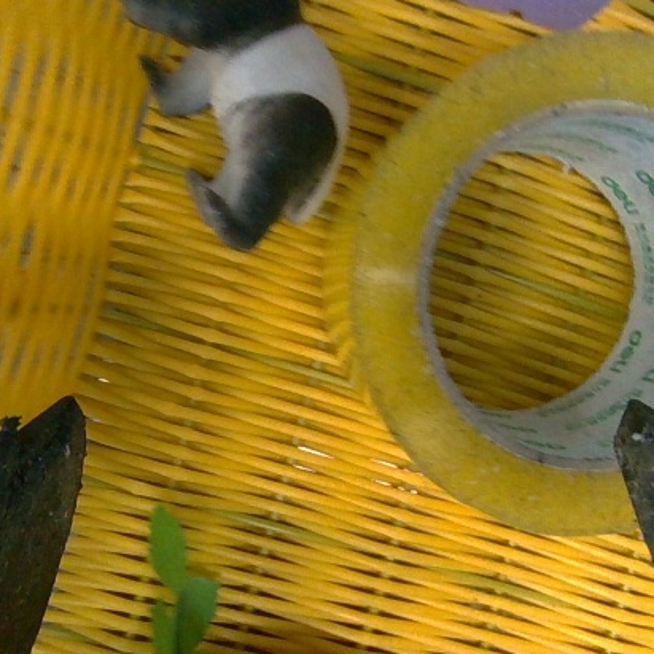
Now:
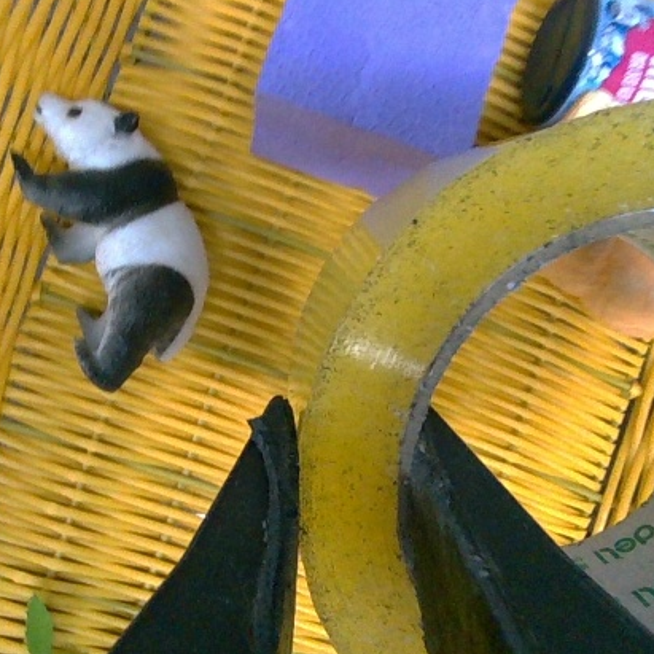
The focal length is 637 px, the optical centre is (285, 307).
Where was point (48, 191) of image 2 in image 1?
[157, 4]
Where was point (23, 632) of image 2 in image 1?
[145, 549]
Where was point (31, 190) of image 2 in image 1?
[135, 3]
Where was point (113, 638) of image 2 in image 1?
[246, 557]
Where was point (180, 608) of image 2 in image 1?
on the gripper
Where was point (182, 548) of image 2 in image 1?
[316, 454]
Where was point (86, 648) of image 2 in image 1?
[216, 567]
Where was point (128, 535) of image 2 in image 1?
[255, 439]
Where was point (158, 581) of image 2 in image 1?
[292, 491]
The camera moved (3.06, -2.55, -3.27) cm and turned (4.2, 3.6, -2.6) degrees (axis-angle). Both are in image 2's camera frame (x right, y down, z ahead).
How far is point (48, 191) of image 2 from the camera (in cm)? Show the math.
Match in image 1: (157, 4)
Lens distortion: small
With the camera's turn undone = (157, 4) rotated by (-4.2, -3.6, 2.6) degrees = (132, 50)
Disparity in y = 50 - 191 = -141 px
Pixels from centre = 50 - 307 = -257 px
Depth = (focal length * move down - pixels from centre * move ahead) / disparity = (637 * (-2.55) - (-257) * (-3.27)) / (-141) = (-1624.35 - 840.39) / (-141) = -2464.74 / (-141) = 17.5 cm
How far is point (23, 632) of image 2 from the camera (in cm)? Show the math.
Match in image 1: (145, 549)
Lens distortion: small
With the camera's turn undone = (145, 549) rotated by (-4.2, -3.6, 2.6) degrees = (85, 601)
Disparity in x = 85 - 23 = 62 px
Pixels from centre = 85 - 285 = -200 px
Depth = (focal length * move right - pixels from centre * move ahead) / disparity = (637 * 3.06 - (-200) * (-3.27)) / 62 = (1949.22 - 654) / 62 = 1295.22 / 62 = 20.9 cm
